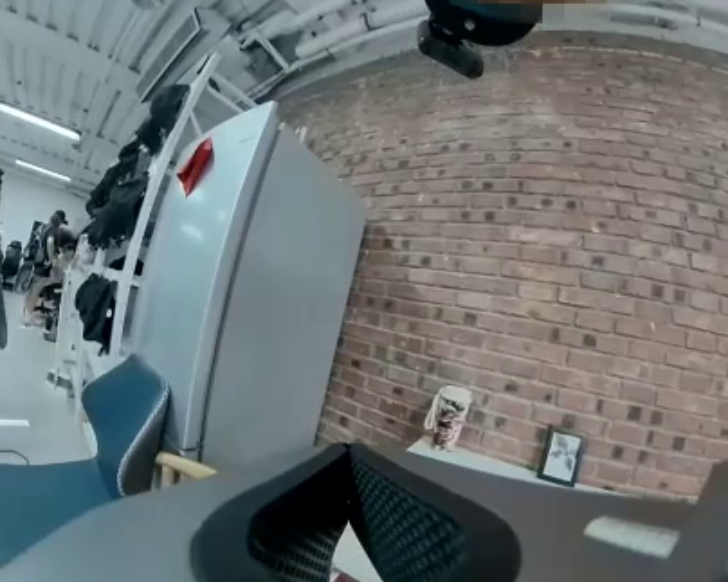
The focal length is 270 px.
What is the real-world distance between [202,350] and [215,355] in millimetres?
44

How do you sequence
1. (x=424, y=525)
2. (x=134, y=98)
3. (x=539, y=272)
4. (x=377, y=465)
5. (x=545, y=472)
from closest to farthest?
1. (x=424, y=525)
2. (x=377, y=465)
3. (x=545, y=472)
4. (x=539, y=272)
5. (x=134, y=98)

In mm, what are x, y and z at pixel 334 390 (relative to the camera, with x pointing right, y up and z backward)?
(-110, -374, -977)

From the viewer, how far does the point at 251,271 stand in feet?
1.926

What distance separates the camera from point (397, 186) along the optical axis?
1.034m

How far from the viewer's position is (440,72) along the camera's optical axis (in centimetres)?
105.4

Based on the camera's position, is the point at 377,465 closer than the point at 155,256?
Yes

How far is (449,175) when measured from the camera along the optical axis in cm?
93.9

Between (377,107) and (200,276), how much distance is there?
1145 mm

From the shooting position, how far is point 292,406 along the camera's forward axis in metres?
0.767

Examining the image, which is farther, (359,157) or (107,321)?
(359,157)

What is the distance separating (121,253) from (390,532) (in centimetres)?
141.9

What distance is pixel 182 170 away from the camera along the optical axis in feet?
2.054

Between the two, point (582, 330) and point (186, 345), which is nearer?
point (186, 345)

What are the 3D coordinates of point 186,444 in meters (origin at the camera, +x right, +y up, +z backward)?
(-0.377, -0.323, -0.456)

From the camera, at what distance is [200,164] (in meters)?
0.610

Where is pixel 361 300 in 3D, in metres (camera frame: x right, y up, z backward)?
(-0.009, -0.033, -1.005)

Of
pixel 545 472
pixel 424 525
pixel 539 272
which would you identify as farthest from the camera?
pixel 539 272

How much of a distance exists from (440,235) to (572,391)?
62.4 cm

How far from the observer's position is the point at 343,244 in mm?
889

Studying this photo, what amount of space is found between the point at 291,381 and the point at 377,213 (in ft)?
2.280

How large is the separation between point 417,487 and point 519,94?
1.276 m

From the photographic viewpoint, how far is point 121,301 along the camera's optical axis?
2.285ft
